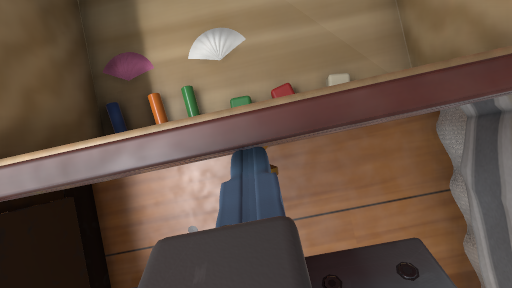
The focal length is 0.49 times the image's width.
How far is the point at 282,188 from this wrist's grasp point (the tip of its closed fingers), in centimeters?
48.7

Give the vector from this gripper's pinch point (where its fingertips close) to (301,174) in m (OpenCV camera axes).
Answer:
(0.113, 0.060, 0.470)

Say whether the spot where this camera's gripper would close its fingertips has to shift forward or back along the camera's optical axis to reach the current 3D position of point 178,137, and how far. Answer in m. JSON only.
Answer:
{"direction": "back", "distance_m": 0.040}

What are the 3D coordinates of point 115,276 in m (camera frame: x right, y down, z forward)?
(-0.356, 0.336, 0.655)

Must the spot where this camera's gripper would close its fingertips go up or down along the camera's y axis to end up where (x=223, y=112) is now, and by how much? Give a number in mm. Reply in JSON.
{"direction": "up", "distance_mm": 32}

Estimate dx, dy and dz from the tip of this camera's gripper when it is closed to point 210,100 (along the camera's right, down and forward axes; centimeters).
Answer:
(-5.2, -6.6, 14.9)

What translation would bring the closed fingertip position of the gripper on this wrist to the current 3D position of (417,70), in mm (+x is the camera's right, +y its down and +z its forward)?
(87, -53, -21)

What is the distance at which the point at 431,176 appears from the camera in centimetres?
60.8

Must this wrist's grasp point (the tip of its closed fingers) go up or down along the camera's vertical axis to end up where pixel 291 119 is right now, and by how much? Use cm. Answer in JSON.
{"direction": "up", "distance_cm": 2.5}

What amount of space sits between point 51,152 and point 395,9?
0.350 m

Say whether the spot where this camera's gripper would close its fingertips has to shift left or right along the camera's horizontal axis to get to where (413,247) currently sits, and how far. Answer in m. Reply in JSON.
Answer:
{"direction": "right", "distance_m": 0.042}

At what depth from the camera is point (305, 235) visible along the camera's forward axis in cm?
62.5

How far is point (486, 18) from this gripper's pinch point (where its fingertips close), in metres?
0.203

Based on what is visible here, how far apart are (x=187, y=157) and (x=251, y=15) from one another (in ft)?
0.806

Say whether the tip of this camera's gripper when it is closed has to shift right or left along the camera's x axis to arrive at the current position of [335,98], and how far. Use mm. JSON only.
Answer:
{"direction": "right", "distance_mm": 37}

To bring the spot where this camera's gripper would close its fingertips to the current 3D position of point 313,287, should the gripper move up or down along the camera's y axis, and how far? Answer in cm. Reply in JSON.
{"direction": "down", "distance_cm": 2.0}

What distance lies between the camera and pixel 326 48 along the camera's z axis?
0.978 feet

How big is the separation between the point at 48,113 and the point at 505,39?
0.374 meters

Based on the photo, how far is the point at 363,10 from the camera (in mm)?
296

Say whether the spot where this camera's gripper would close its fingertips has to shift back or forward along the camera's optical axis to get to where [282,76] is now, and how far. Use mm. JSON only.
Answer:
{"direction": "forward", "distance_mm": 143}
